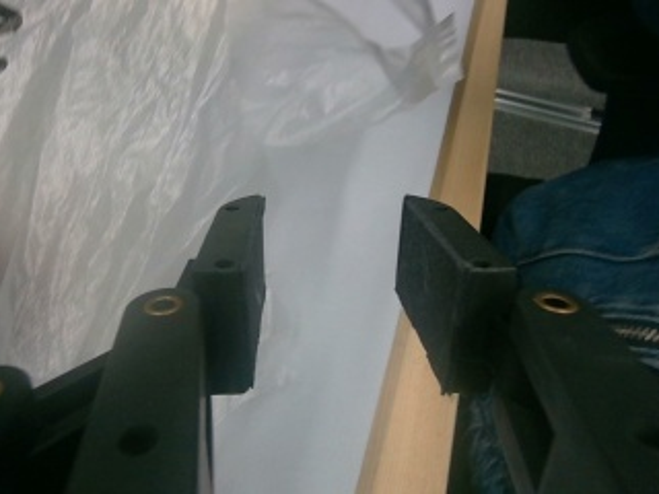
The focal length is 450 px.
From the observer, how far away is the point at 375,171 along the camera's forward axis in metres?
0.324

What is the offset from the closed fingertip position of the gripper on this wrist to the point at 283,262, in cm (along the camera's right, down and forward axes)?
(-2.7, 1.4, 16.9)

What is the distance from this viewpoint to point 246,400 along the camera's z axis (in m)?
0.231

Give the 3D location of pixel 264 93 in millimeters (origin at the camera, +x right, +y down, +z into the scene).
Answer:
(-53, -124, 359)

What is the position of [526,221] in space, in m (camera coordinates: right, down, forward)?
(0.149, -0.020, 0.349)

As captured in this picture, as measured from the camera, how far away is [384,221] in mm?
300

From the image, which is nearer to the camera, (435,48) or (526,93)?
(435,48)

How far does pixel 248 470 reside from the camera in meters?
0.214

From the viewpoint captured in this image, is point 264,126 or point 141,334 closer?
point 141,334

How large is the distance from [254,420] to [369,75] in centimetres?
29.0

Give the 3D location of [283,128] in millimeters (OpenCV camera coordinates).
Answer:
(-36, -90, 339)

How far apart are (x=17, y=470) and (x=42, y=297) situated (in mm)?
232

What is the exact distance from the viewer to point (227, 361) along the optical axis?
85 millimetres

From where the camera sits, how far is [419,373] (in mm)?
249

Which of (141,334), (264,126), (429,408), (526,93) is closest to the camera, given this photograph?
(141,334)

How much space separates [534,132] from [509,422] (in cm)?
140.1

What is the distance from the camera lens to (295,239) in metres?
0.286

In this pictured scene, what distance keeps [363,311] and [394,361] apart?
3.3 centimetres

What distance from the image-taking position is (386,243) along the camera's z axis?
0.291 m

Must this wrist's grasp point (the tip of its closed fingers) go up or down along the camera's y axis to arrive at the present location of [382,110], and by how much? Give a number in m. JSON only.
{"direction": "up", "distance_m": 0.104}

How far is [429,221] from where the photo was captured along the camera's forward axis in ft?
0.326

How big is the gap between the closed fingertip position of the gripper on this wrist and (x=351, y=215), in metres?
0.194

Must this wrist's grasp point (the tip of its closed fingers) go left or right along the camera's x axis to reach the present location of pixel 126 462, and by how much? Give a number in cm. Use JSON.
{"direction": "left", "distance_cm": 2.0}

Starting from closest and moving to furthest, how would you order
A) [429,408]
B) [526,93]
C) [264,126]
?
[429,408], [264,126], [526,93]

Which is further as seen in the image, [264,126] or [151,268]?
[264,126]

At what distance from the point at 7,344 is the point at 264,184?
0.180 metres
